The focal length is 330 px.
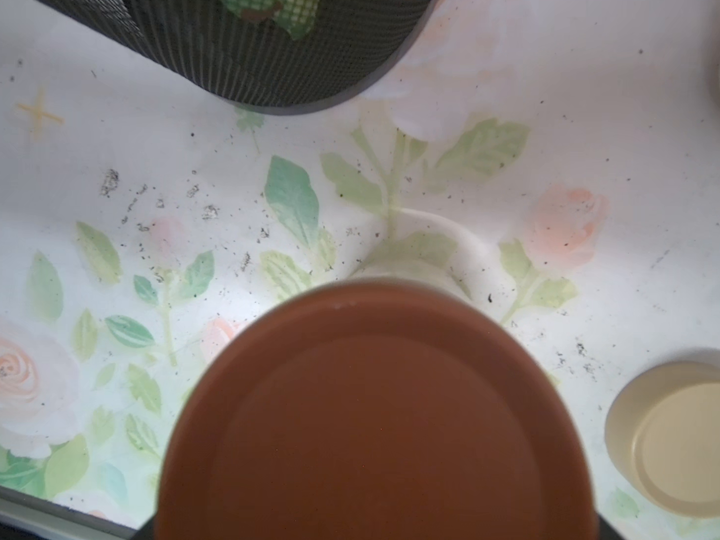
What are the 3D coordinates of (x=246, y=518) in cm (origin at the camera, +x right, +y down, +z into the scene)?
(-2.0, 4.1, 5.9)

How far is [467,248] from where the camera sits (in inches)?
7.71

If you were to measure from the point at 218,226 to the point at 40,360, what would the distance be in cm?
16.6

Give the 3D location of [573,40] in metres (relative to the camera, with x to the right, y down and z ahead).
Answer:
(0.114, -0.114, 0.174)

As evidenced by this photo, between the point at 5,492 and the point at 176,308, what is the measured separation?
0.707 feet

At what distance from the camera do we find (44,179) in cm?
22.4

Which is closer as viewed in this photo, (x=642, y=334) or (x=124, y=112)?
(x=642, y=334)

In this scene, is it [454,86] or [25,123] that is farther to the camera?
[25,123]

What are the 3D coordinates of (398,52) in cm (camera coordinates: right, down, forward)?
(2.2, -11.1, 18.4)

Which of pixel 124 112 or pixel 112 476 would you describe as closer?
pixel 124 112

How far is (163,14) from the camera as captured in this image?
115 millimetres

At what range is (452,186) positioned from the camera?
0.192m

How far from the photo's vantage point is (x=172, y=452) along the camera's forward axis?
0.060m

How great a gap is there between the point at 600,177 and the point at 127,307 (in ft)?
0.999

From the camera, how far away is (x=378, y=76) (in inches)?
7.42

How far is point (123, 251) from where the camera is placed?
0.225 m

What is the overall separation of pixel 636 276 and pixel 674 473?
10.9cm

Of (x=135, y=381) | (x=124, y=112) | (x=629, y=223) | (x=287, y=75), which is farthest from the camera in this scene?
(x=135, y=381)

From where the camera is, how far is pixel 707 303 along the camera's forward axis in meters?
0.183

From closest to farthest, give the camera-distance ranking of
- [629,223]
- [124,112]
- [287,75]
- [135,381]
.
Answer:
[287,75] → [629,223] → [124,112] → [135,381]

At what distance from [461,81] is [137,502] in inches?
13.86

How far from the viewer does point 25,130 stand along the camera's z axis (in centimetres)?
22.1

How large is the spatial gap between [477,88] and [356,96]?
68 millimetres
